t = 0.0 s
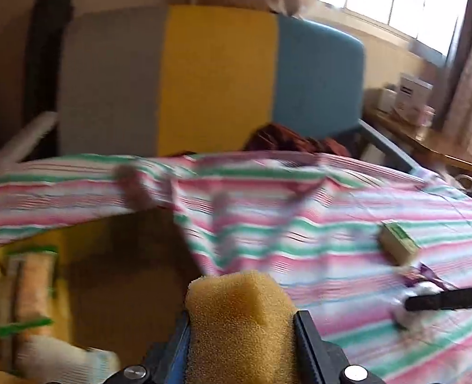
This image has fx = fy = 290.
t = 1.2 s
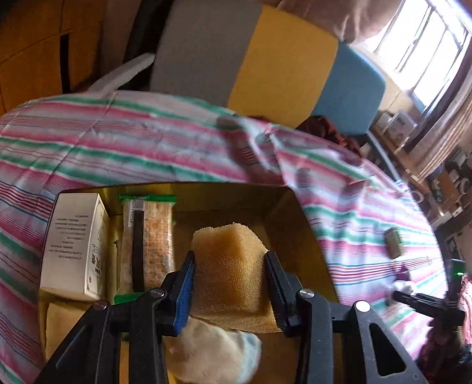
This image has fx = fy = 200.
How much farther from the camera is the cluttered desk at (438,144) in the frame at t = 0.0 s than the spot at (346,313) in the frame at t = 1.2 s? 39.0 inches
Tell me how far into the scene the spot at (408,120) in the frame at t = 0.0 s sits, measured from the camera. 44.8 inches
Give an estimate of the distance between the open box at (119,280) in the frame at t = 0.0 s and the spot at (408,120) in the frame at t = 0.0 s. 52.4 inches
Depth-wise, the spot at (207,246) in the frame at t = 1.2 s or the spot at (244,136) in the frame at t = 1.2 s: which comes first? the spot at (207,246) in the frame at t = 1.2 s
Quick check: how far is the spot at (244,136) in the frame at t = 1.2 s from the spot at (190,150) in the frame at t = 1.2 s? 3.9 inches
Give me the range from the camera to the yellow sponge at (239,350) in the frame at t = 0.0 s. 3.6 inches
